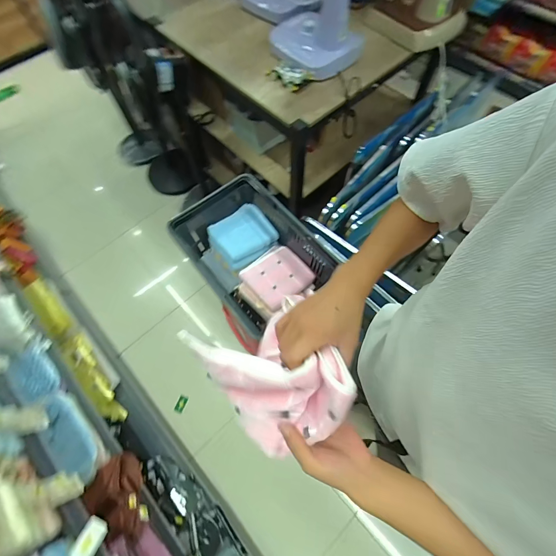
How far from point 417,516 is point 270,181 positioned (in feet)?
3.963

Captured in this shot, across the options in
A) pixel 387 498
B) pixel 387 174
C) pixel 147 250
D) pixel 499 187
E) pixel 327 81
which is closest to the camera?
pixel 499 187

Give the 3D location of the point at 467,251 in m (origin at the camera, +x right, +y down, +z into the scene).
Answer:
(0.176, -0.025, 0.276)

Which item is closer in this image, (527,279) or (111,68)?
(527,279)

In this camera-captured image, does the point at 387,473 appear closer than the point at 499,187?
No

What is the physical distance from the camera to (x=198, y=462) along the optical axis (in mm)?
1410

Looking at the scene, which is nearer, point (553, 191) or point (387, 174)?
point (553, 191)

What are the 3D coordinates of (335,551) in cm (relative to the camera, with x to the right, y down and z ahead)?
(28.0, 132.6, 143.9)

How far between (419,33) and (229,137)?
31.56 inches

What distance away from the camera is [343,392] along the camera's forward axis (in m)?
0.307

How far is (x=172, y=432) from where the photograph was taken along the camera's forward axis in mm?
1388

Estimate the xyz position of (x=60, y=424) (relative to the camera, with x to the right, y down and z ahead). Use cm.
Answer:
(-68.4, 45.8, 93.1)

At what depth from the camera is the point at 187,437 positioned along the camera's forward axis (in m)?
1.415

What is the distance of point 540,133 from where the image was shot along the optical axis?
0.712ft

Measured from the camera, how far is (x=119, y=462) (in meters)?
0.917

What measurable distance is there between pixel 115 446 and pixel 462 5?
1.931m

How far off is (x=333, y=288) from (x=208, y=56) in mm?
1029

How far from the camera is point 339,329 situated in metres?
0.359

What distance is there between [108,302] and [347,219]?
155.1cm

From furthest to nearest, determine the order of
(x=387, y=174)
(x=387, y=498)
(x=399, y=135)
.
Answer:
(x=399, y=135) > (x=387, y=174) > (x=387, y=498)

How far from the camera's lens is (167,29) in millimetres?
1081

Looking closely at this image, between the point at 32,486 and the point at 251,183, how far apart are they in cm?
95.5

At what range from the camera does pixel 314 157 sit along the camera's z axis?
1.358 meters
